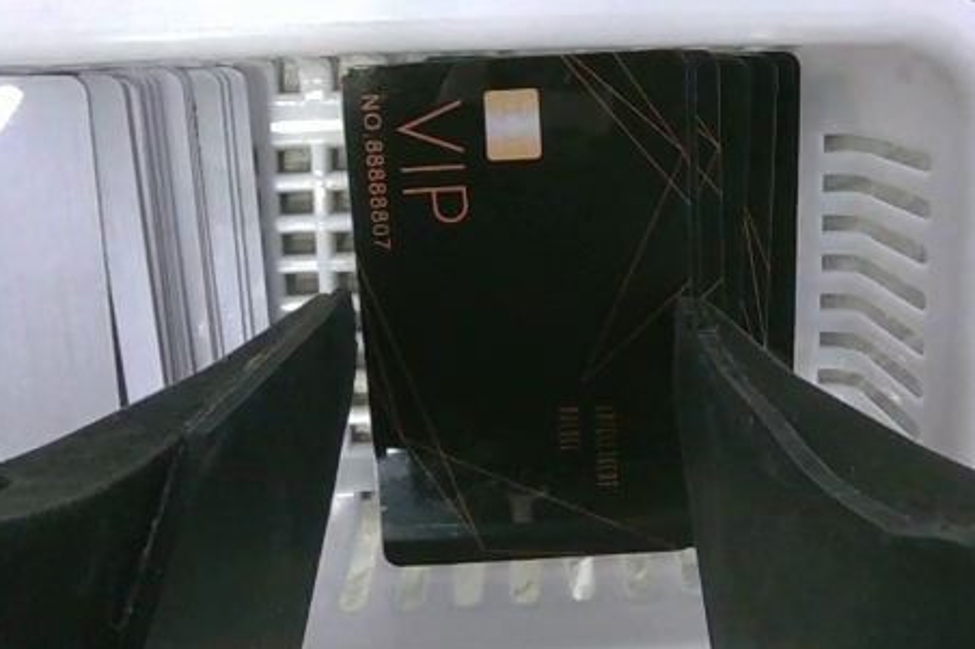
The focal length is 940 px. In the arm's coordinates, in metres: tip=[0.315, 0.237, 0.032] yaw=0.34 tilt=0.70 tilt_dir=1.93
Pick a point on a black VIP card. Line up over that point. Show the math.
Black VIP card: pixel (523, 171)
Going straight down, the gripper lands at: (507, 316)
Gap right in the image ≈ 0.002 m
Gap up in the image ≈ 0.024 m
Image right, in the arm's axes = (cos(yaw), sin(yaw)) = (cos(0.34), sin(0.34)) = (0.943, 0.333)
Image up, in the arm's axes = (-sin(yaw), cos(yaw)) = (-0.333, 0.943)
Move = gap right · image right + gap up · image up = 0.002 · (0.943, 0.333) + 0.024 · (-0.333, 0.943) = (-0.006, 0.023) m
Goal = tip + move = (0.315, 0.237) + (-0.006, 0.023) = (0.309, 0.260) m
Length of the move = √((-0.006)² + 0.023²) = 0.024 m
Lined up before the move (within 0.02 m)? 0.024 ≥ 0.02, so no
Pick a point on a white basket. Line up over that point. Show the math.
White basket: pixel (928, 216)
Going straight down, the gripper lands at: (507, 316)
Gap right in the image ≈ 0.065 m
Gap up in the image ≈ 0.017 m
Image right, in the arm's axes = (cos(yaw), sin(yaw)) = (cos(0.34), sin(0.34)) = (0.943, 0.333)
Image up, in the arm's axes = (-sin(yaw), cos(yaw)) = (-0.333, 0.943)
Move = gap right · image right + gap up · image up = 0.065 · (0.943, 0.333) + 0.017 · (-0.333, 0.943) = (0.056, 0.038) m
Goal = tip + move = (0.315, 0.237) + (0.056, 0.038) = (0.371, 0.275) m
Length of the move = √(0.056² + 0.038²) = 0.068 m
Lined up before the move (within 0.02 m)? 0.068 ≥ 0.02, so no
